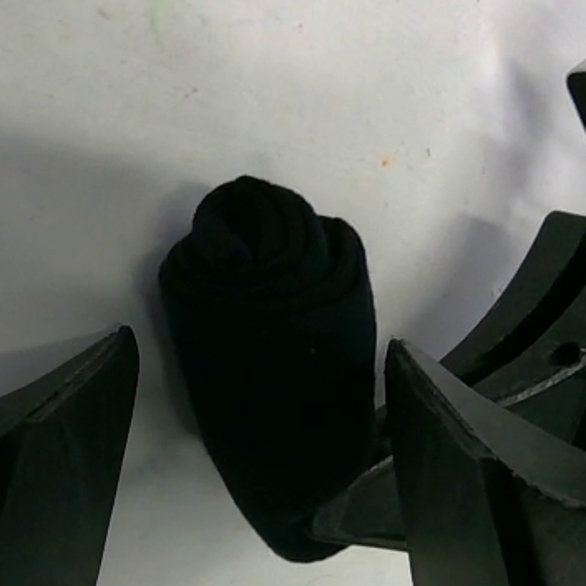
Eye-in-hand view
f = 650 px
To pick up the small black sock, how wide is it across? Around 4.7 centimetres.
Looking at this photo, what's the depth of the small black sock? Around 14.6 centimetres.
